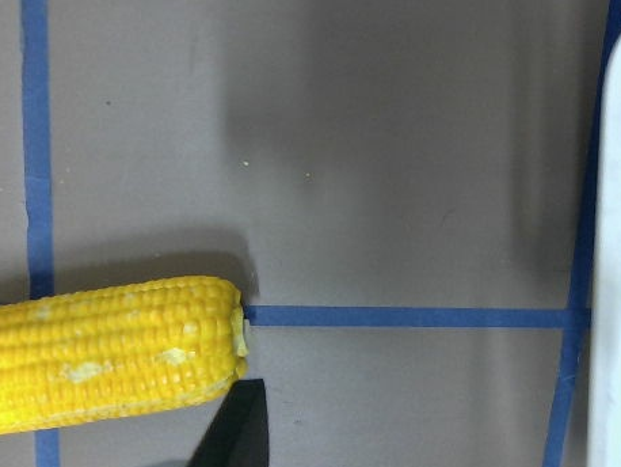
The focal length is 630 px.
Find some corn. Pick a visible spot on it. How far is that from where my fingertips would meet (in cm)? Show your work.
Where the fingertips would meet: pixel (453, 389), depth ≈ 16.0 cm
Corn: pixel (152, 345), depth ≈ 23.3 cm
Forward = object depth − fingertip depth = 23.3 − 16.0 = 7.3 cm
Right of the fingertips ≈ -10.6 cm
Down from the fingertips ≈ 1.0 cm
Distance = √(forward² + right² + down²) = √(7.3² + (-10.6)² + 1.0²) = 12.9 cm
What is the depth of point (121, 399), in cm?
23.3
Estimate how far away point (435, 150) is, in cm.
28.1
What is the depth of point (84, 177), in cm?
25.9
